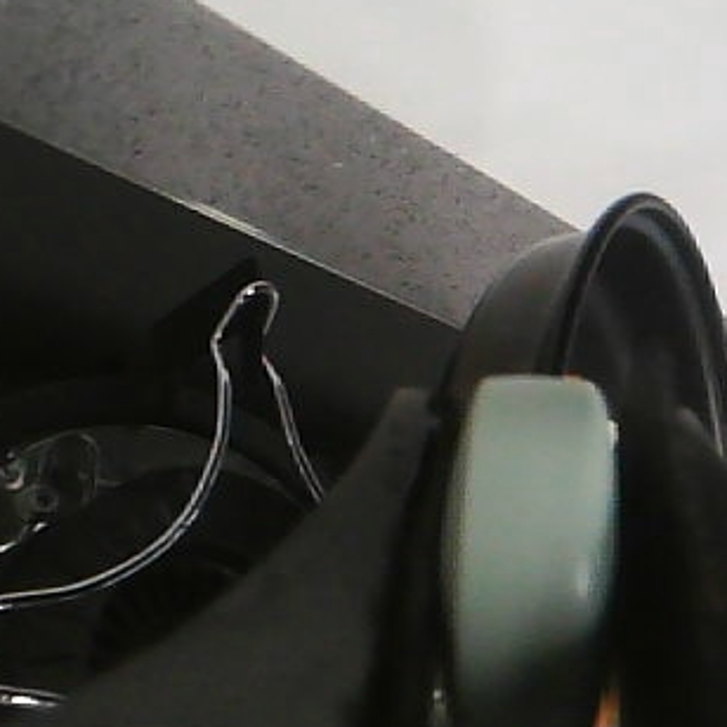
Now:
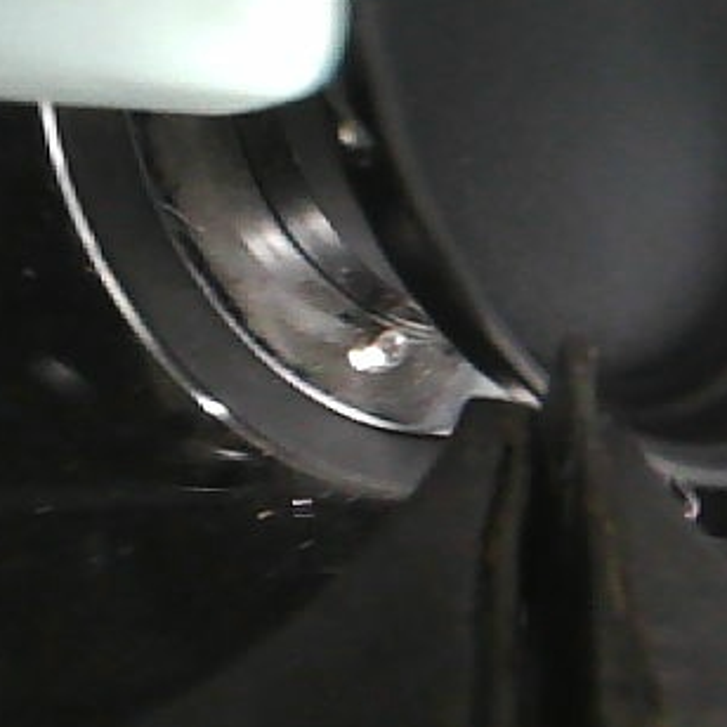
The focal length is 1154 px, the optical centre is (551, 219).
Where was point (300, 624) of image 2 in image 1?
on the gripper
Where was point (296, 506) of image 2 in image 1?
out of view
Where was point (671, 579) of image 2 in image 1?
on the gripper
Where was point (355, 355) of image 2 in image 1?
out of view
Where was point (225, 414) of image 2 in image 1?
out of view
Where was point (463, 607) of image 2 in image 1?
on the gripper
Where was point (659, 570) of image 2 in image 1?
on the gripper
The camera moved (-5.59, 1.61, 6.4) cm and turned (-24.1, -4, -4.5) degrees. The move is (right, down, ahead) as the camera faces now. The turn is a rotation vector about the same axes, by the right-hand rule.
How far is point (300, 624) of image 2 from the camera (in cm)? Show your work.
Match in image 1: it moves with the camera, so can't triangulate
Depth ≈ 7.4 cm
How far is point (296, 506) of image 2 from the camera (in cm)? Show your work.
Match in image 1: out of view, so can't triangulate
Depth ≈ 23.5 cm
